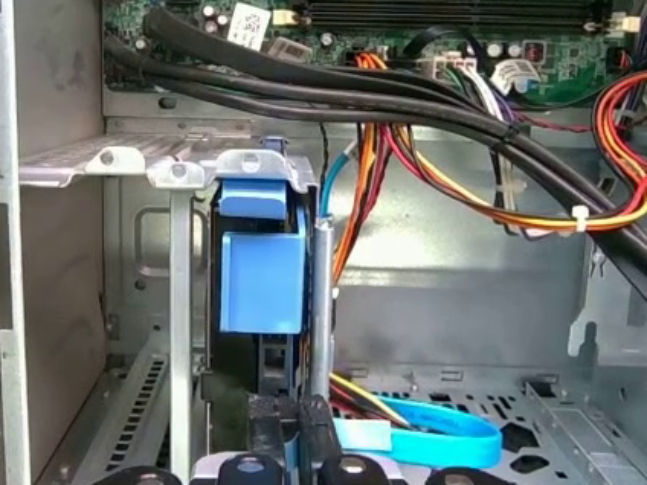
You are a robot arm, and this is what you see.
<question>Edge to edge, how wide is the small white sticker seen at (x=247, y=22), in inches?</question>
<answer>0.5 in.</answer>
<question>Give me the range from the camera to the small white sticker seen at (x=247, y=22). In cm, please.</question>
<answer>21.7 cm.</answer>
